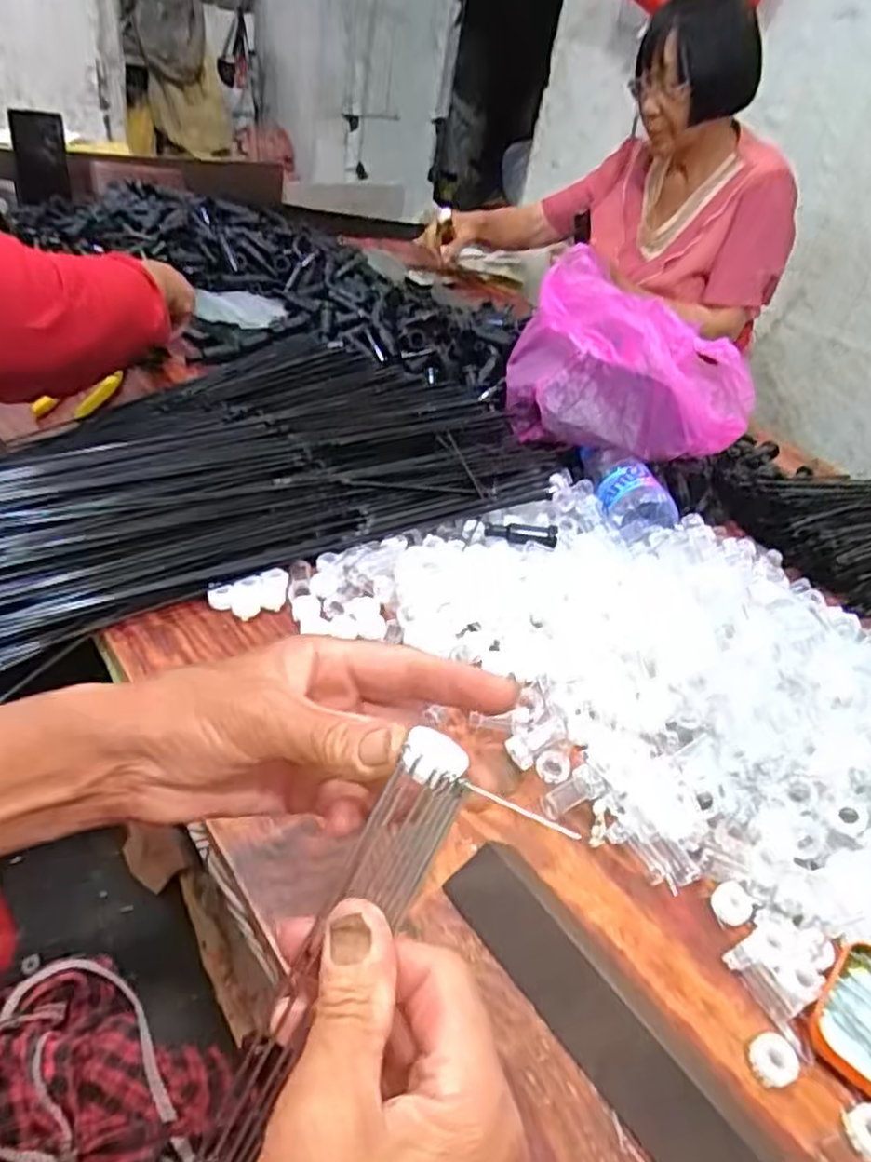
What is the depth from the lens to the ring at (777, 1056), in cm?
37.9
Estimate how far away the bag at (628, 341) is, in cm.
82.5
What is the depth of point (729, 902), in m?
0.44
